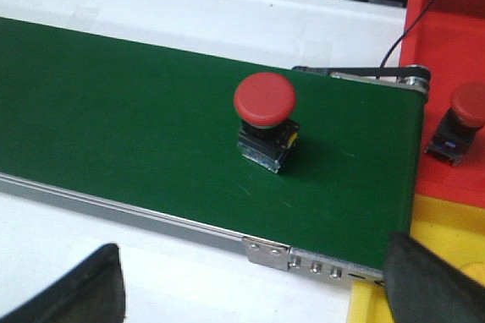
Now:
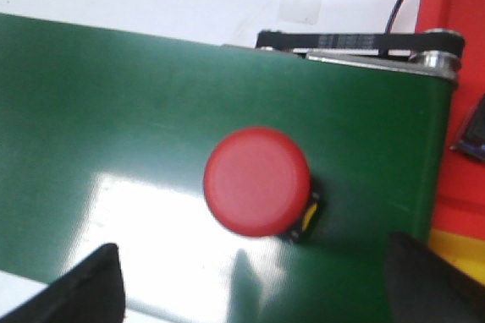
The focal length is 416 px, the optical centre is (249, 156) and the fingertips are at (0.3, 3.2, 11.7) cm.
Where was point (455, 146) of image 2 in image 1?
[428, 148]
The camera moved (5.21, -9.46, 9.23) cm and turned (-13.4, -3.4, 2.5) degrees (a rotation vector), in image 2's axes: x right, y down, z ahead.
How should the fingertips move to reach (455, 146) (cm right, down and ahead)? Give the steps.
Match in image 1: (428, 148)
Lens distortion: small
Corrected for the turn = (428, 148) rotated by (13.4, 3.4, -2.5) degrees = (462, 38)
Parallax in y = 38 - 146 = -108 px
Pixels from centre = 38 - 156 = -118 px
Depth = (focal length × move down - pixels from centre × move ahead) / parallax = (416 × (-9.46) - (-118) × 9.23) / (-108) = (-3935.36 - (-1089.14)) / (-108) = -2846.22 / (-108) = 26.4 cm
Right of the camera = (x - centre x) × depth / focal length = (455 - 249) × 26.4 / 416 = 13.1 cm
Down from the camera = (y - centre y) × depth / focal length = (146 - 156) × 26.4 / 416 = -0.6 cm
From the fingertips = (right, down, depth) - fingertips = (13.1, -0.6, 26.4) - (0.3, 3.2, 11.7) = (12.8, -3.8, 14.7) cm
Between the fingers? no
